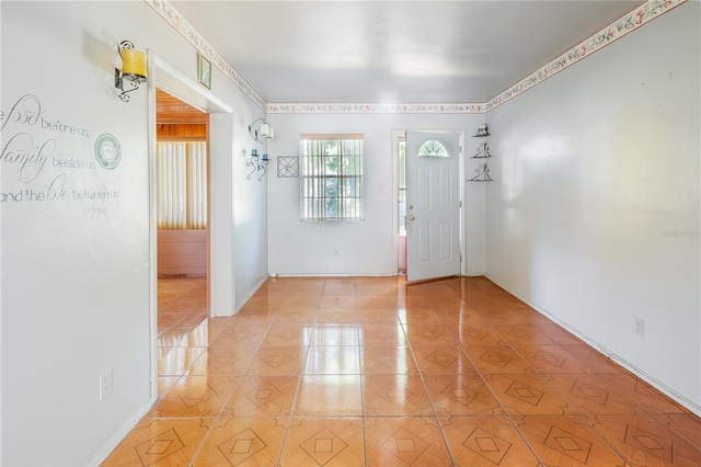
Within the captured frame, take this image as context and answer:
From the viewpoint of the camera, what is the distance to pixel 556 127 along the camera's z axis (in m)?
3.24

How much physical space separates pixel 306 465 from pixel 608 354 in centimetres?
234

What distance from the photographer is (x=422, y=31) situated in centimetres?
268

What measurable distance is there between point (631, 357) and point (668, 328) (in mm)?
397

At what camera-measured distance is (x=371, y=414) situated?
6.36 ft

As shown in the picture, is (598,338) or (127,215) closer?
(127,215)

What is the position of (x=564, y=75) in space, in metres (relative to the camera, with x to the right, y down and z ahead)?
(1.89, -1.40, 3.12)

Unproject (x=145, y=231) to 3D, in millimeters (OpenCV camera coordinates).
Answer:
(-1143, -9, 1963)

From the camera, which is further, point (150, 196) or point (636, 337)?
point (636, 337)

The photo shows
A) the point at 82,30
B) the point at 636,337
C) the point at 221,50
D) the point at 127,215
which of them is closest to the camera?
the point at 82,30

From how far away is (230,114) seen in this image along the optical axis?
3436 mm

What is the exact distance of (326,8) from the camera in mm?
2348

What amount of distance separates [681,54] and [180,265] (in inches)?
235

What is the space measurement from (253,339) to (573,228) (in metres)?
2.89

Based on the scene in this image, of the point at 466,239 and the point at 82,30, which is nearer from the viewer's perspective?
the point at 82,30

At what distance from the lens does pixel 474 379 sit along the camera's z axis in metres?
2.30

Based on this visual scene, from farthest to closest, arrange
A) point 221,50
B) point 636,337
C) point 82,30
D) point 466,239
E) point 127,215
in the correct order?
1. point 466,239
2. point 221,50
3. point 636,337
4. point 127,215
5. point 82,30

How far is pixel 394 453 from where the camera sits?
5.41ft

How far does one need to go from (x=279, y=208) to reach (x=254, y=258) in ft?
3.14

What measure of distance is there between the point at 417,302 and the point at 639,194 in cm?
228

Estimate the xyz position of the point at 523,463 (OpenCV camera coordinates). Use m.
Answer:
(0.77, 1.02, 1.57)

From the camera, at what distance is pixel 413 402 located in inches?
80.4

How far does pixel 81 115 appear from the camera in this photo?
1509mm
